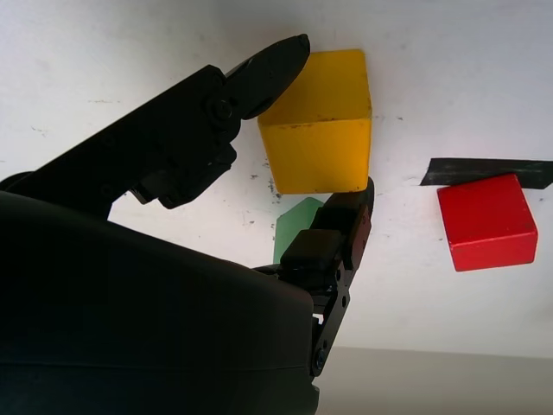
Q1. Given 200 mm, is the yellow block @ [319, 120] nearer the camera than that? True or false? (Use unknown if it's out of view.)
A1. True

